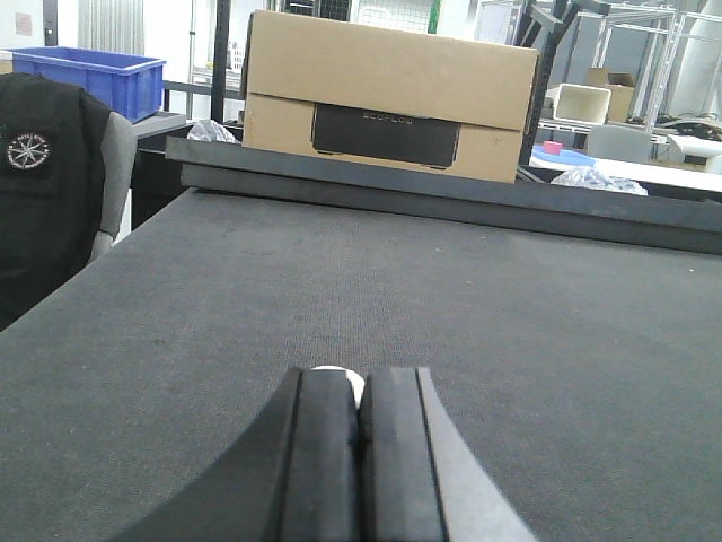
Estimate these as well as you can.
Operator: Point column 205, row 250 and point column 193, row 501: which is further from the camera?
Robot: point column 205, row 250
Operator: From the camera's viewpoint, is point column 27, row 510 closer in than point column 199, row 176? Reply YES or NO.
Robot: YES
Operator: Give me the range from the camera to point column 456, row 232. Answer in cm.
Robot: roughly 87.0 cm
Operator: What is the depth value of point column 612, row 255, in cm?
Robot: roughly 85.1 cm
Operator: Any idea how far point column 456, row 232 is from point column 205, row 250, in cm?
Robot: roughly 39.2 cm
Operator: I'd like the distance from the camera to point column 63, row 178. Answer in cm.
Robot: roughly 97.4 cm
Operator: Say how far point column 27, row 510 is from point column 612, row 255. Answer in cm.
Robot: roughly 80.7 cm
